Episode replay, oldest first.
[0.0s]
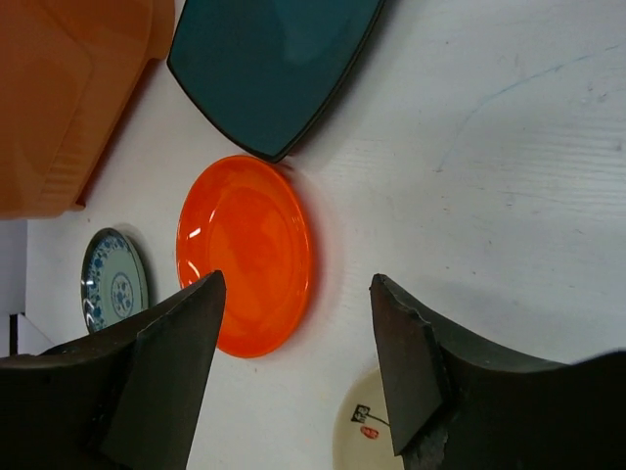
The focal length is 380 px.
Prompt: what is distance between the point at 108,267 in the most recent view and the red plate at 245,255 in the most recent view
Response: 24.2 cm

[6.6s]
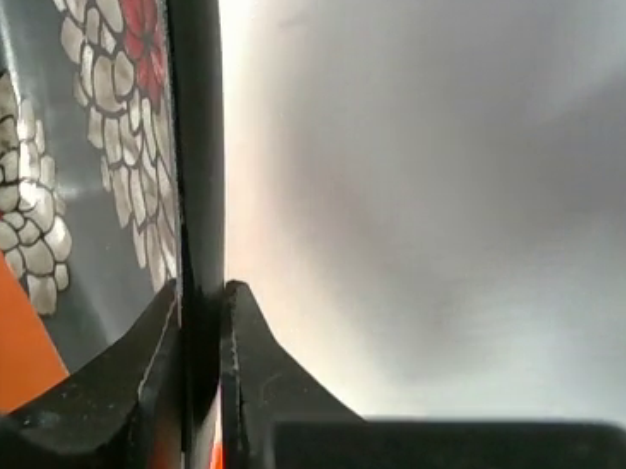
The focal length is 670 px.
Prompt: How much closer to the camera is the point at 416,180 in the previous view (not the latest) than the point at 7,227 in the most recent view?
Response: 3.9 cm

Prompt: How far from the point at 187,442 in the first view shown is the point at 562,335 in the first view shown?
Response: 16.2 cm

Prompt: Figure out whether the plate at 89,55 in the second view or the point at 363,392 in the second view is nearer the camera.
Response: The plate at 89,55 in the second view

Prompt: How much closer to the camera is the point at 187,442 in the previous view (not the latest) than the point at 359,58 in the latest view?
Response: 17.7 cm

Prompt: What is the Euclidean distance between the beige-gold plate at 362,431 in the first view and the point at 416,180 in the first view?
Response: 15.2 cm

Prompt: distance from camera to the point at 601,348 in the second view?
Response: 19.0 cm

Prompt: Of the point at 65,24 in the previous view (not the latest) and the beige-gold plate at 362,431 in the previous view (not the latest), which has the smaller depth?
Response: The beige-gold plate at 362,431 in the previous view (not the latest)

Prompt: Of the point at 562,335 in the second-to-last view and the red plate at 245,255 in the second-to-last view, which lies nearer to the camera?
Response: The point at 562,335 in the second-to-last view

